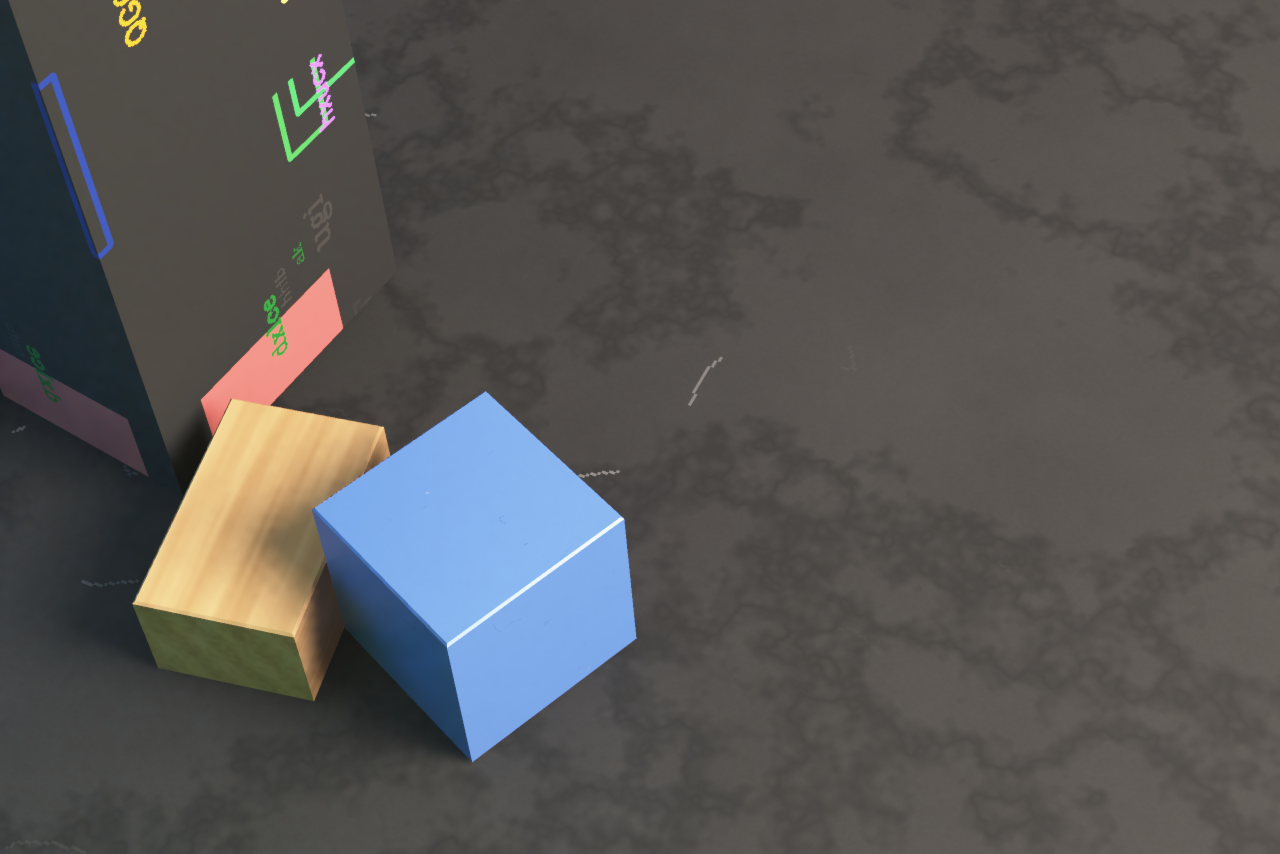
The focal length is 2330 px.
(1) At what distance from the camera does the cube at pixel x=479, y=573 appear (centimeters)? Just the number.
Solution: 42.6
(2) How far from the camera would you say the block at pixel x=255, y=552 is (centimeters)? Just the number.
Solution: 45.3
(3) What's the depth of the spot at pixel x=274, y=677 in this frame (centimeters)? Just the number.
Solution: 45.6
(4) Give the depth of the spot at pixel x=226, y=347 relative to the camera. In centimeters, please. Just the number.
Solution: 48.1
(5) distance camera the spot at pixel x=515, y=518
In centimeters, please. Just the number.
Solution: 43.3
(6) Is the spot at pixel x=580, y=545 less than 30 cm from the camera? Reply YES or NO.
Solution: NO
